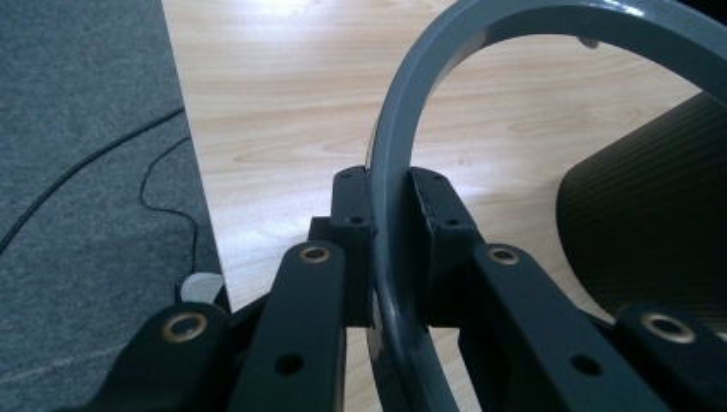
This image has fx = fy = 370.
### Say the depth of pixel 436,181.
Maybe 0.100 metres.

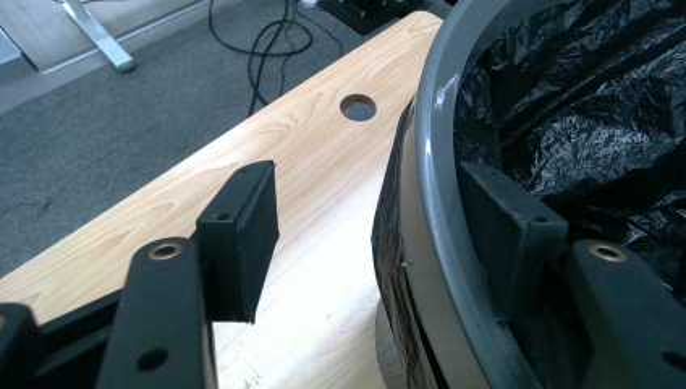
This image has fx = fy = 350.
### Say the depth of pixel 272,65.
Maybe 1.418 metres.

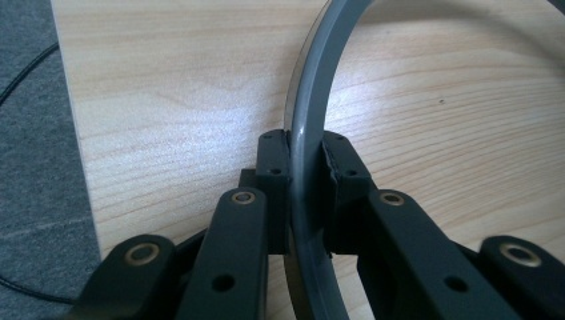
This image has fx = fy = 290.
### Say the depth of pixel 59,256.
Maybe 0.619 metres.

